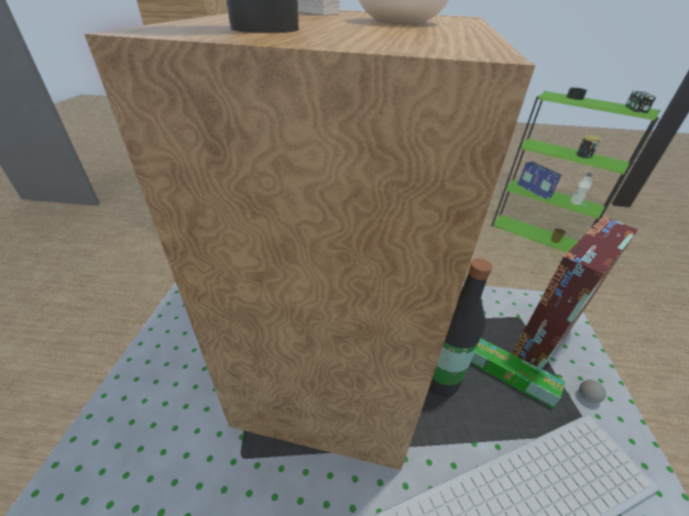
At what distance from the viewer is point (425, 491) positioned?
53.8 cm

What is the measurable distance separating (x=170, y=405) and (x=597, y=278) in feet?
2.500

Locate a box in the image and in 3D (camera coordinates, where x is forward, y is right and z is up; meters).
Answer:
(518, 373), at (0.677, 0.339, -0.225)

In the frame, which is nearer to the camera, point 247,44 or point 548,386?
point 247,44

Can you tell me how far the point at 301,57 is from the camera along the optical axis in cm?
22.8

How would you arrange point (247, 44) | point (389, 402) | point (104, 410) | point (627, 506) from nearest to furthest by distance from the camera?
1. point (247, 44)
2. point (389, 402)
3. point (627, 506)
4. point (104, 410)

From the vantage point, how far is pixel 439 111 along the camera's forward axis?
0.230m

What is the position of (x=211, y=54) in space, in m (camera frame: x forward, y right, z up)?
(0.239, -0.091, 0.140)

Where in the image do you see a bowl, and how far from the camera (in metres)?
[403,7], 0.349 metres

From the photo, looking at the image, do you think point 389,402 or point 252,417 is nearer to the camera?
point 389,402

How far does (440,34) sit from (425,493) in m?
0.605

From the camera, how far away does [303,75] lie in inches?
9.23

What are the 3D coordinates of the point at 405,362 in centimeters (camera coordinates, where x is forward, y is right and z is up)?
(39.8, 7.0, -11.9)

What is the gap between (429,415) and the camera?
0.645m

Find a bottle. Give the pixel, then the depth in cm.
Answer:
(462, 331), 55.9 cm

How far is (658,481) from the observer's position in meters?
0.571

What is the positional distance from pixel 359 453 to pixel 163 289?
1.772 meters

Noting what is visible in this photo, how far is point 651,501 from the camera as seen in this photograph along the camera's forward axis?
0.548 metres

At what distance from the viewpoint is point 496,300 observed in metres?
0.884

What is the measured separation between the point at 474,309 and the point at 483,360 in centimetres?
21.9
